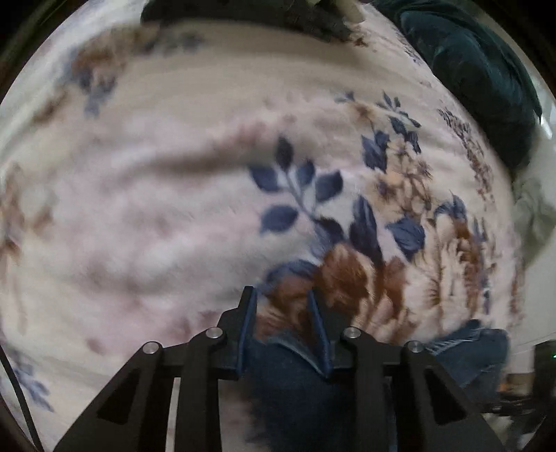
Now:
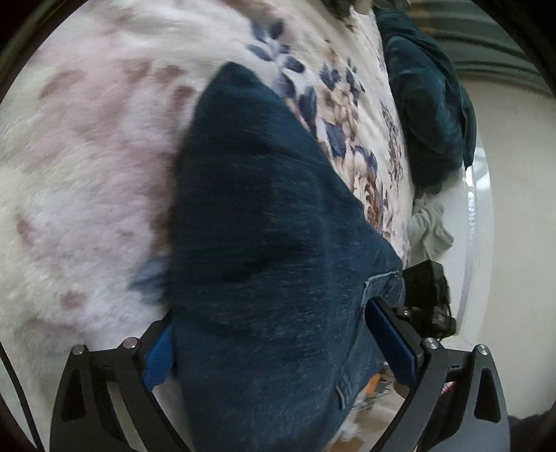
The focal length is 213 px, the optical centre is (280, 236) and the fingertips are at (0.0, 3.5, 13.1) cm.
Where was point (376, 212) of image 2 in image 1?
[475, 263]
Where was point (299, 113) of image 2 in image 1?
[354, 251]
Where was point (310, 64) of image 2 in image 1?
[346, 157]
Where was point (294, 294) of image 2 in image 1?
out of view
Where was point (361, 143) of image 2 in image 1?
[439, 200]
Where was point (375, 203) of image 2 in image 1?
[472, 252]
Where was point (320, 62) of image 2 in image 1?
[356, 140]
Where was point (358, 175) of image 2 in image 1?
[445, 245]
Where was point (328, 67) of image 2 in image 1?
[368, 138]
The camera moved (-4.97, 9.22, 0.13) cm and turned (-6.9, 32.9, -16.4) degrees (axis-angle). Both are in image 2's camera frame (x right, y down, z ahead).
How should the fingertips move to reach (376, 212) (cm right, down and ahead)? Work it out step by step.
Same point in image 1: (475, 263)
Lens distortion: too large to triangulate
Estimated depth ≈ 30.1 cm
Right of the camera ≈ 14.8 cm
Down from the camera ≈ -3.6 cm
From the fingertips = (right, down, depth) - fingertips = (14.8, -3.6, 30.1) - (0.0, 3.5, 13.1) = (14.8, -7.1, 17.0) cm
Between the fingers? no
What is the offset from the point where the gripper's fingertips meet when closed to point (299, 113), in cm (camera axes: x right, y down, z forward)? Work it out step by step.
Same point in image 1: (354, 251)
Lens distortion: too large to triangulate
Estimated depth ≈ 14.7 cm
Right of the camera ≈ 1.5 cm
Down from the camera ≈ -9.7 cm
From the fingertips = (right, down, depth) - fingertips = (1.5, -9.7, 14.7) - (0.0, 3.5, 13.1) = (1.5, -13.2, 1.6) cm
Between the fingers? no
